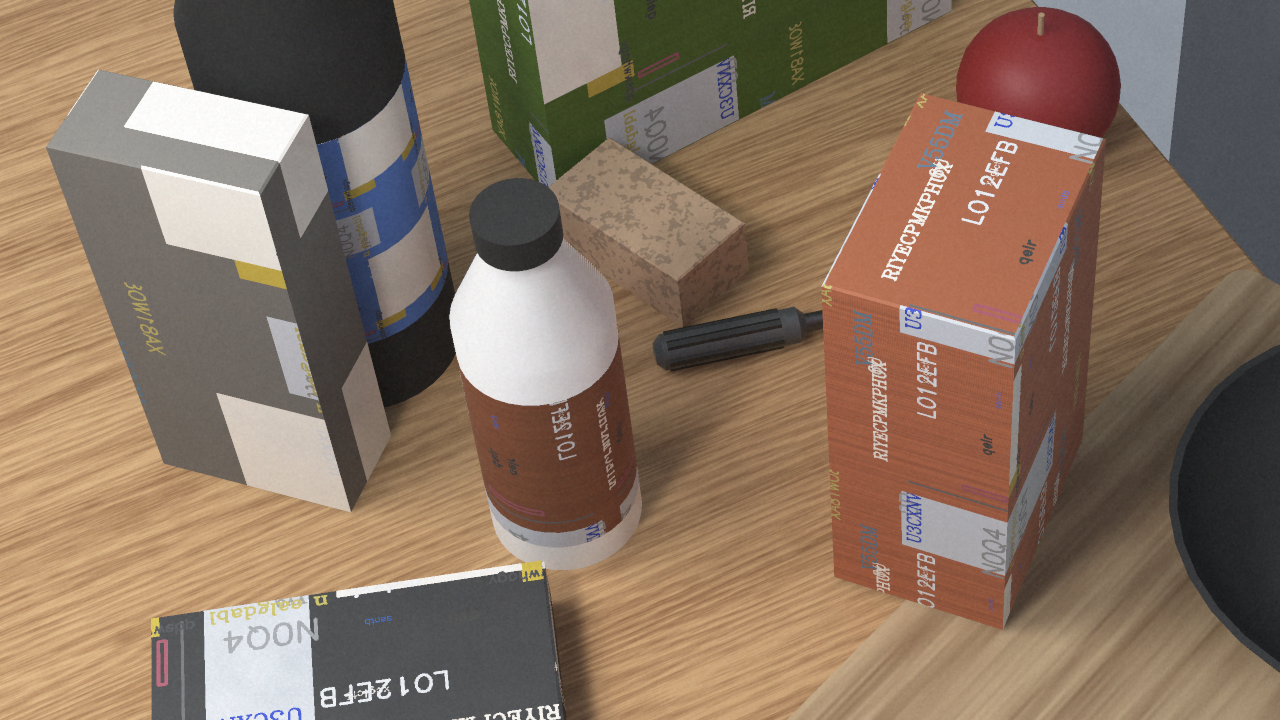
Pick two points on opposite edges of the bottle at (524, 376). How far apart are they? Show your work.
Physical span ≈ 5.6 cm
Edge pixels: (463, 386), (622, 361)
Span in pixels = sqrt((622 - 463)^2 + (386 - 361)^2) = 161 px
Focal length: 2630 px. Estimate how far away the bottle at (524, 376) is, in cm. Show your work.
Distance from the camera = focal length * physical span / span in pixels = 2630 * 5.6 / 161 = 91.5 cm
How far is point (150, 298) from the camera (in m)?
0.939
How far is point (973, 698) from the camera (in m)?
0.930
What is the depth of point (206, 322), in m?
0.938
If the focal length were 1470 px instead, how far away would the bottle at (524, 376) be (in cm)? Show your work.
Distance from the camera = focal length * physical span / span in pixels = 1470 * 5.6 / 161 = 51.1 cm
